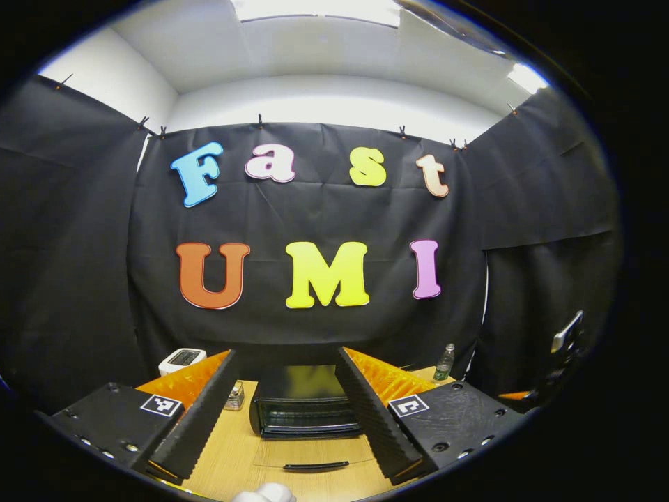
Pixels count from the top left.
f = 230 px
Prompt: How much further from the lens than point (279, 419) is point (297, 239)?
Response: Roughly 424 mm.

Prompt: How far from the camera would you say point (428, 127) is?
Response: Roughly 1073 mm.

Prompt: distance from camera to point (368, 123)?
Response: Roughly 1042 mm.

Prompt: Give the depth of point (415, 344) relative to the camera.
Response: Roughly 878 mm.

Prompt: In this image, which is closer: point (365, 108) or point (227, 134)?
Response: Point (227, 134).

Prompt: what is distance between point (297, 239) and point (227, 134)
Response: Roughly 673 mm.

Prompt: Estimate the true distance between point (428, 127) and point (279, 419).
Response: Roughly 1654 mm.

